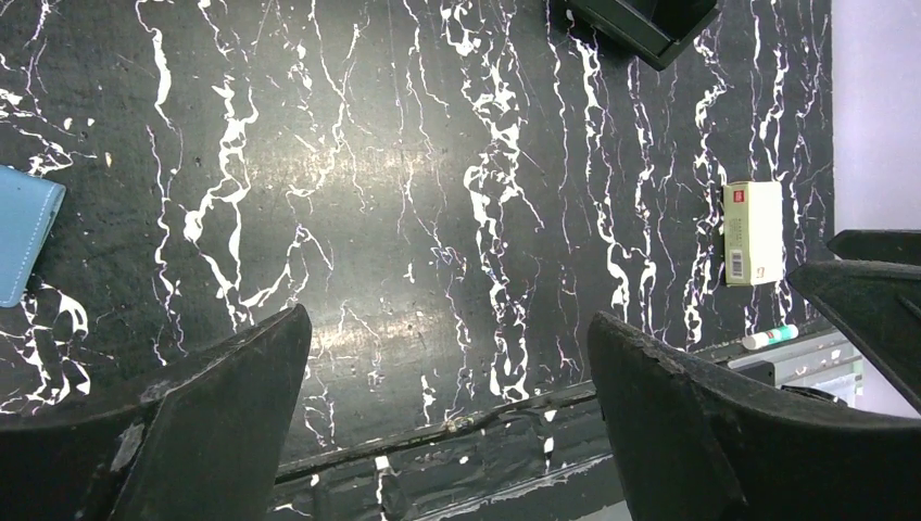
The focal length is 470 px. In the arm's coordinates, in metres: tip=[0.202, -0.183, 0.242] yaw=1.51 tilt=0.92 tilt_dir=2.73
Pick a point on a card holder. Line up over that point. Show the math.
Card holder: pixel (29, 194)
Going straight down, the gripper lands at: (324, 279)
Offset right in the image ≈ -0.171 m
Offset up in the image ≈ 0.055 m
Image right, in the arm's axes = (cos(yaw), sin(yaw)) = (cos(1.51), sin(1.51)) = (0.061, 0.998)
Image up, in the arm's axes = (-sin(yaw), cos(yaw)) = (-0.998, 0.061)
Move = offset right × image right + offset up × image up = -0.171 × (0.061, 0.998) + 0.055 × (-0.998, 0.061) = (-0.065, -0.167) m
Target = tip + move = (0.202, -0.183) + (-0.065, -0.167) = (0.137, -0.350) m
Length of the move = √((-0.065)² + (-0.167)²) = 0.179 m
Already lined up (within 0.02 m)? 0.179 ≥ 0.02, so no
